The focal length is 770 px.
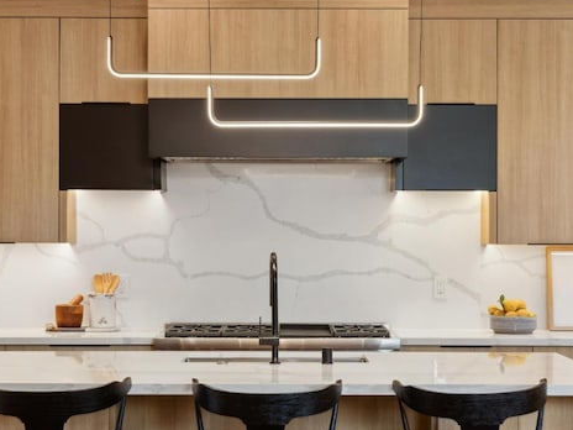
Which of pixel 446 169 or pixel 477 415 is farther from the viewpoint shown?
pixel 446 169

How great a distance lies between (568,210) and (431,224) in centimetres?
73

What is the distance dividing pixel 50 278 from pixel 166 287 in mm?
660

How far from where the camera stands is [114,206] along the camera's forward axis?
14.2 ft

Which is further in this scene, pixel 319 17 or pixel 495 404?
pixel 319 17

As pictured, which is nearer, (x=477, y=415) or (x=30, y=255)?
(x=477, y=415)

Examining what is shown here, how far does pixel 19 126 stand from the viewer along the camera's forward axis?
13.2 feet

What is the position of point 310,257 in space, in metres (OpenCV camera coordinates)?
(0.14, 0.24, 4.34)

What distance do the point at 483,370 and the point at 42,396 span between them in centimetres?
143

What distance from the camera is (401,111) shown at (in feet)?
12.6

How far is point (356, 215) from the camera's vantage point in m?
4.35

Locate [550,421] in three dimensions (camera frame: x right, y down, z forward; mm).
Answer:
(864, 678, 2527)

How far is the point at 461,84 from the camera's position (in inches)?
162

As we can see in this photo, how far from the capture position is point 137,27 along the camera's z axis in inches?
162

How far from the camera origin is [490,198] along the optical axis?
409 cm

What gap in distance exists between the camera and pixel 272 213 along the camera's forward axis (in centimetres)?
435

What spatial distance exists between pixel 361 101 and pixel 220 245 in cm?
115

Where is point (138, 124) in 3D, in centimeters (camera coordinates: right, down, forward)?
(-77, -47, 397)

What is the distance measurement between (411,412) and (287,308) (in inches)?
69.2

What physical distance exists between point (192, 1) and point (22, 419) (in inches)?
98.3

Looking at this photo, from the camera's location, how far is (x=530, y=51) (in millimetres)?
4104
